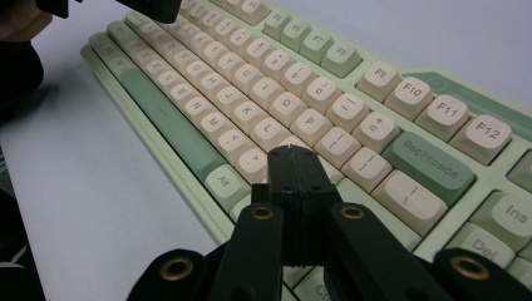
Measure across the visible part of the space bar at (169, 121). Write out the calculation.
True span ≈ 1.7 cm
Endpoints: (159, 131), (180, 113)
Span in pixels = √((180 - 159)² + (131 - 113)²) = 28 px
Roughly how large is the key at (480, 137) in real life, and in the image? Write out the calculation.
True span ≈ 2.0 cm
Endpoints: (469, 156), (493, 118)
Span in pixels = √((493 - 469)² + (156 - 118)²) = 45 px
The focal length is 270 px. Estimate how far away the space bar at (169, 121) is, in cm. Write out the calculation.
Depth = focal length × true span / span in pixels = 270 × 1.7 / 28 = 16.4 cm
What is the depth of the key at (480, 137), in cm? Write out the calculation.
Depth = focal length × true span / span in pixels = 270 × 2.0 / 45 = 12.0 cm
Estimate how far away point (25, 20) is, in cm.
19.5
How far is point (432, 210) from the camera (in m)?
0.11
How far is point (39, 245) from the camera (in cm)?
17.2
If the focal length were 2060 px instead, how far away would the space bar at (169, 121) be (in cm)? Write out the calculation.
Depth = focal length × true span / span in pixels = 2060 × 1.7 / 28 = 125.1 cm
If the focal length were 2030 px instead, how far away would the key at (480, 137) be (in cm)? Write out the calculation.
Depth = focal length × true span / span in pixels = 2030 × 2.0 / 45 = 90.2 cm
